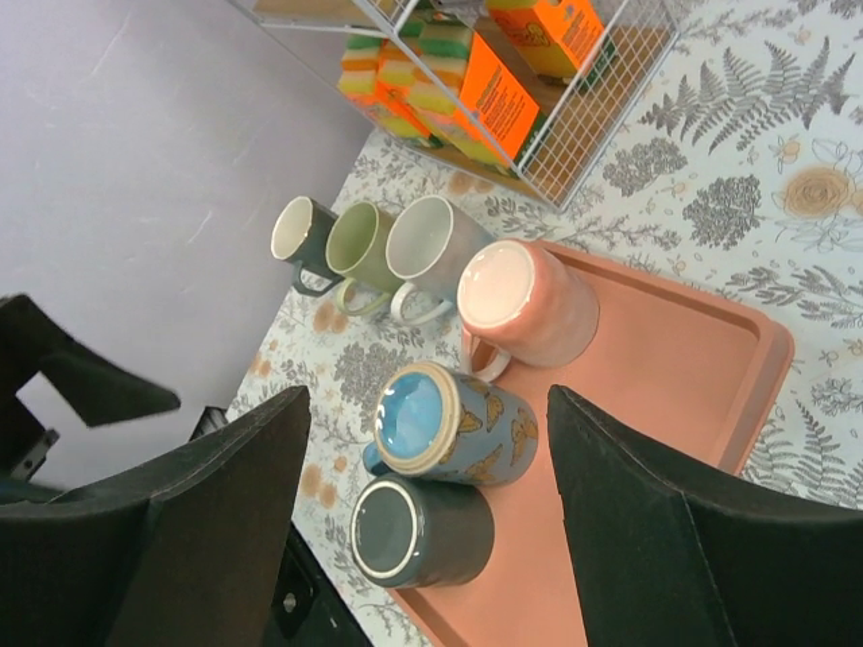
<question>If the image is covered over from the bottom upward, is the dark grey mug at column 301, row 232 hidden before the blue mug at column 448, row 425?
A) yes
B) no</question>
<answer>B</answer>
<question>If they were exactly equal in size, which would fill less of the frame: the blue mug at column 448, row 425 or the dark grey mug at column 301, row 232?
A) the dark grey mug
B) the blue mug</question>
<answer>A</answer>
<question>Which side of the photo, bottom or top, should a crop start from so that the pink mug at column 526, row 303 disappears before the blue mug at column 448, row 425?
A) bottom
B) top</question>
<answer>B</answer>
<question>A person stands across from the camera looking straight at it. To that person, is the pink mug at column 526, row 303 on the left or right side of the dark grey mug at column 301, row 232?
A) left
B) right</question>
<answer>A</answer>
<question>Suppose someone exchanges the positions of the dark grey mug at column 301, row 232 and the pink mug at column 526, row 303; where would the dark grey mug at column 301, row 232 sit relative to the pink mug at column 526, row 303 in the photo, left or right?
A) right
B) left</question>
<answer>A</answer>
